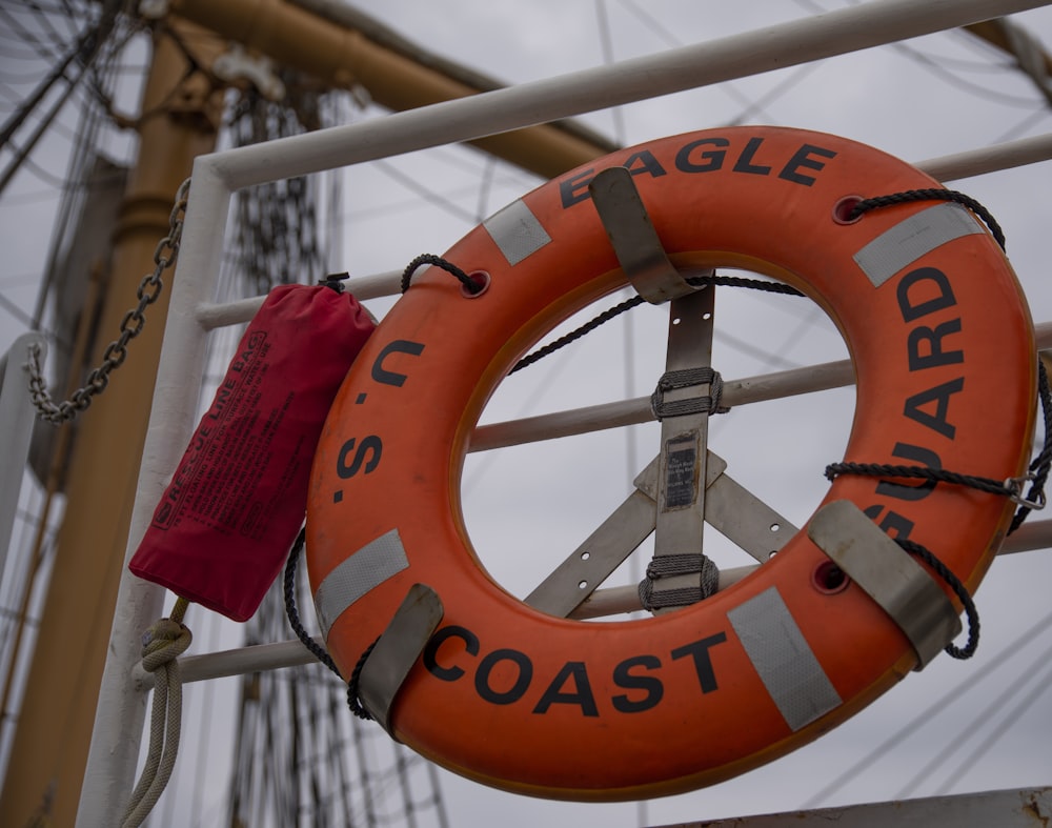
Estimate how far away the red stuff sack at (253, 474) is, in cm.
153.9
